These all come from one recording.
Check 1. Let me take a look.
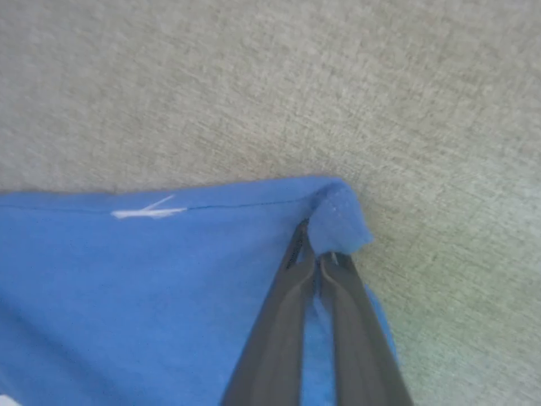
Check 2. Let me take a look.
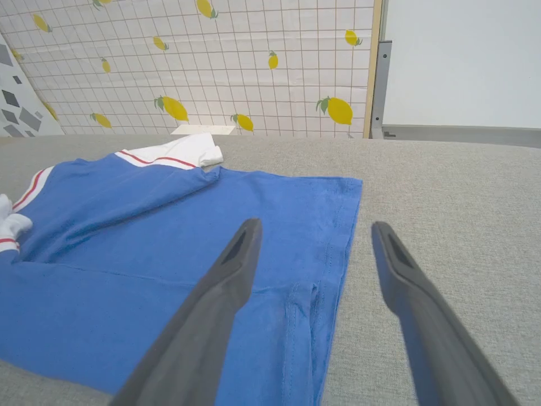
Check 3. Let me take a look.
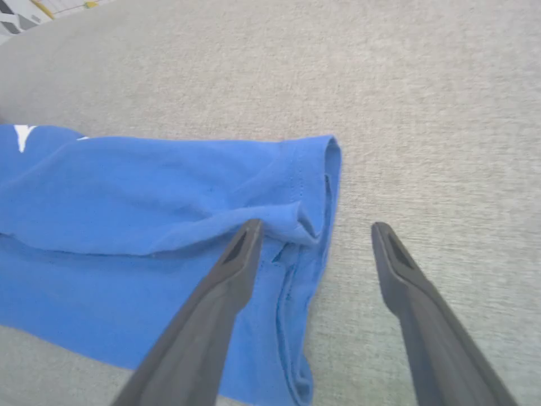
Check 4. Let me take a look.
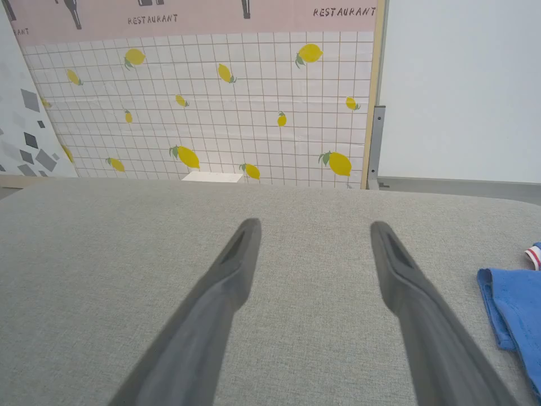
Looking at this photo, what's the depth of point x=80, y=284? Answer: Approx. 32.0 cm.
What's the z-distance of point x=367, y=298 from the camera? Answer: Approx. 27.1 cm.
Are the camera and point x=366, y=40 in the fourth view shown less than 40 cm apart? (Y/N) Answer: N.
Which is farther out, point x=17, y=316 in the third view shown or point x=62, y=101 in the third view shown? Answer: Point x=62, y=101 in the third view shown.
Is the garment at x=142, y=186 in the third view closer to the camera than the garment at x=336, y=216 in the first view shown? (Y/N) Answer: N.
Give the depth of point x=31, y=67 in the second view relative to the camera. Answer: Approx. 100.0 cm.
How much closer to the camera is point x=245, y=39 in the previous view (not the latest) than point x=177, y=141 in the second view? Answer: 20.2 cm.
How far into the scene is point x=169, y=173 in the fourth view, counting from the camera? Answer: Approx. 109.9 cm.
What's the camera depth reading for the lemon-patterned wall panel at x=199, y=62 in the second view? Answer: Approx. 82.8 cm.
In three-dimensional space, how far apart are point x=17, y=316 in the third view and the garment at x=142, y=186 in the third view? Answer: Approx. 11.6 cm.
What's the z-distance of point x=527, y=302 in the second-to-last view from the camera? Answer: Approx. 10.6 cm.
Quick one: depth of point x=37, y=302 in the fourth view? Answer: Approx. 30.4 cm.
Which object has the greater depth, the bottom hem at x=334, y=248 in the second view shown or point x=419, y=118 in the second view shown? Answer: Point x=419, y=118 in the second view shown.
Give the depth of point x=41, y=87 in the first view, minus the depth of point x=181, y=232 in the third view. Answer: -4.6 cm.
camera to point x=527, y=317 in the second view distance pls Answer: Approx. 18.3 cm.
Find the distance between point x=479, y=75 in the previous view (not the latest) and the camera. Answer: Approx. 15.0 cm.
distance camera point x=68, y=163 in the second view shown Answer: Approx. 41.1 cm.
